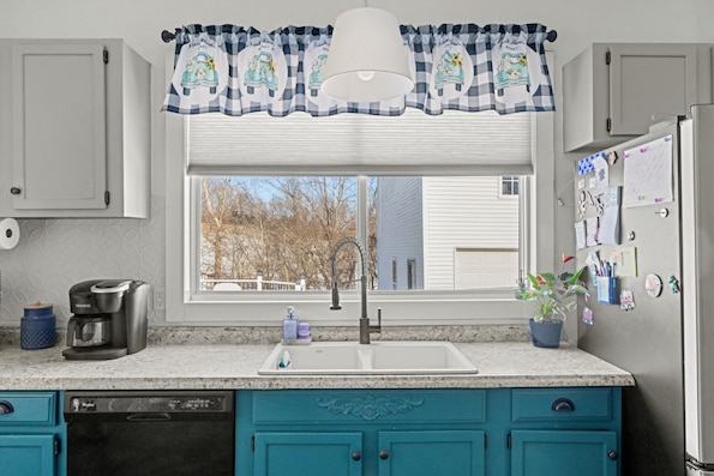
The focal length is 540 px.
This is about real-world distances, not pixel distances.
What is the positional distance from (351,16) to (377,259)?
135 centimetres

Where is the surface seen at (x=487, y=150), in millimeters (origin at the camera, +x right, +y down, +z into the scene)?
(637, -426, 2625)

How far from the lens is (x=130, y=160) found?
234 centimetres

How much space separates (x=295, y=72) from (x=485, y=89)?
873 millimetres

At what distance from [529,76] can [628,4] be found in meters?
0.69

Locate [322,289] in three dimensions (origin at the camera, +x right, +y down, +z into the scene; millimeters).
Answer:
(-172, 256, 2682)

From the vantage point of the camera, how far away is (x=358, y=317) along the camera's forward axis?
260cm

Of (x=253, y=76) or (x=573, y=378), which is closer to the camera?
(x=573, y=378)

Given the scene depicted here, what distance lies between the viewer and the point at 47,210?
2.26 meters

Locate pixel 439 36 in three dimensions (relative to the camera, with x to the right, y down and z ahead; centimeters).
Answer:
(38, -93, 249)

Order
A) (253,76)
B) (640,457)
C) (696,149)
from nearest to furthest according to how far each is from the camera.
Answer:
(696,149), (640,457), (253,76)

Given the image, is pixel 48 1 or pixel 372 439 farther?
pixel 48 1

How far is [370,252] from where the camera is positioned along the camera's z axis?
2.71 m

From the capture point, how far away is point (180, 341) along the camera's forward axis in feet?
8.35

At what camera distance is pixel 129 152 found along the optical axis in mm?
2333

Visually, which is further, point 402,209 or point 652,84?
point 402,209

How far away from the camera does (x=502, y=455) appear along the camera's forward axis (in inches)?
76.4

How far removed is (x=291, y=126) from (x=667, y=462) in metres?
2.03

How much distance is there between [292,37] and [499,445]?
193cm

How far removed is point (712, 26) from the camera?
8.68 feet

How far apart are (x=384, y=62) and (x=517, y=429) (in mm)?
1354

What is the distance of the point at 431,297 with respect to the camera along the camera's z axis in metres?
2.69

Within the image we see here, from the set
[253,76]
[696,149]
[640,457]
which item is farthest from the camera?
[253,76]
